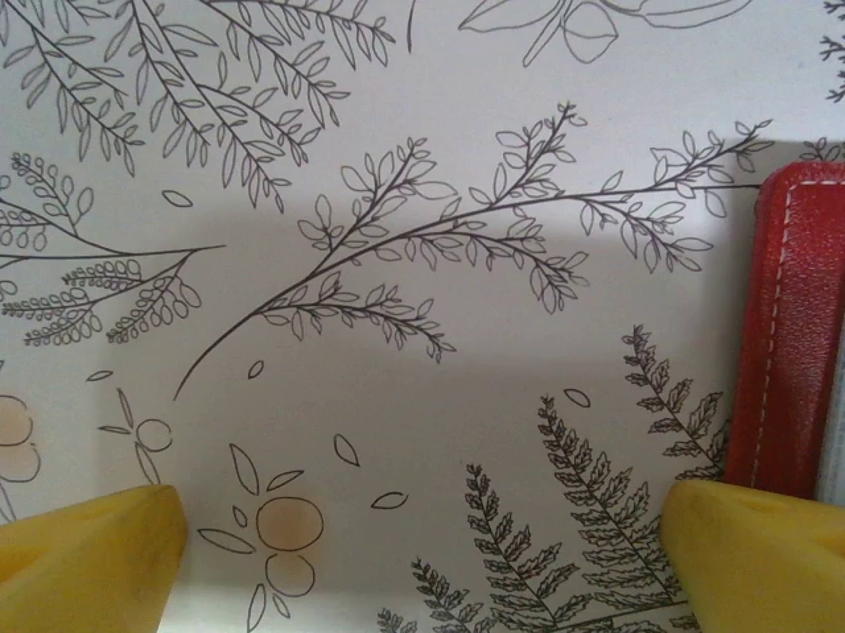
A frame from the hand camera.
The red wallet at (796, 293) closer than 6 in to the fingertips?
Yes.

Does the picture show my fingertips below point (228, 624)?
No.

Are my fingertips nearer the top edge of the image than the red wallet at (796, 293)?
No.

